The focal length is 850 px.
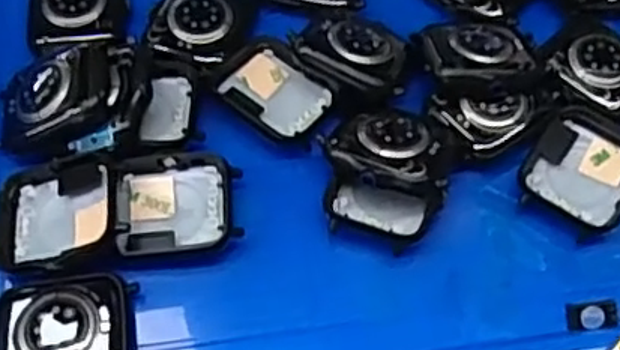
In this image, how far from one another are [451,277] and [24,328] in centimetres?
13.5

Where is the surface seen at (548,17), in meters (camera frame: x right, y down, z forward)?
(0.096, -0.064, 0.338)

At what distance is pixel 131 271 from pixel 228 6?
0.111 metres

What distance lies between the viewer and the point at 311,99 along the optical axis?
314 millimetres

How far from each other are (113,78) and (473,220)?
133 millimetres

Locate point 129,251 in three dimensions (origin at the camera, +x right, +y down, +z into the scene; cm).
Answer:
(-5.9, 2.5, 28.2)

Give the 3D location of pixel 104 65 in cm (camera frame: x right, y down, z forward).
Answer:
(-7.1, -3.8, 29.4)

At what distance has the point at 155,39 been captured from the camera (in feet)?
1.040

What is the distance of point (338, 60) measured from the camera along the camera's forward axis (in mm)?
309

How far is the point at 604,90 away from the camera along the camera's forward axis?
31.3 centimetres

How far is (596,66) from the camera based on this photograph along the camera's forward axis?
12.43 inches

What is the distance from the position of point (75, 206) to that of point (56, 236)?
0.012 m

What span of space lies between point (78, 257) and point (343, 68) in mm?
113

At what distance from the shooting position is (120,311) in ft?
0.880

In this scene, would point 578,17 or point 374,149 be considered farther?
point 578,17

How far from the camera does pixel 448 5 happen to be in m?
0.336

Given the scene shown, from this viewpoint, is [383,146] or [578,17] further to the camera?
[578,17]

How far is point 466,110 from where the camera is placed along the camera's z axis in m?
0.307

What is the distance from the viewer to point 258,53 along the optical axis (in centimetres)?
32.0

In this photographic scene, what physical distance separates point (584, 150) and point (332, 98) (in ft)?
0.306
